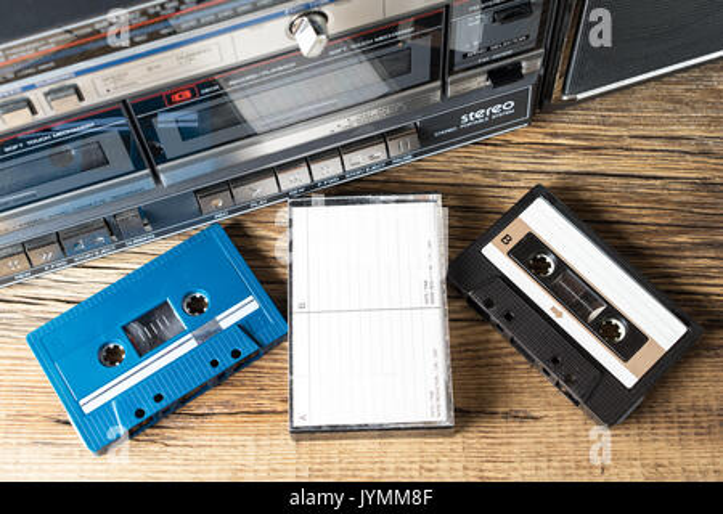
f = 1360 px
Q1. How long would a straight line from the black cassette tape at x=574, y=305 to the playback button row at x=307, y=171 be, in millimeters?
A1. ~134 millimetres

Q2. How long would the black cassette tape at x=574, y=305 be if I held it up to a ruler, in millimeters?
A2. ~98 millimetres

Q3. wondering how long the playback button row at x=307, y=171 is
Use millimeters.
A3. ~104 millimetres

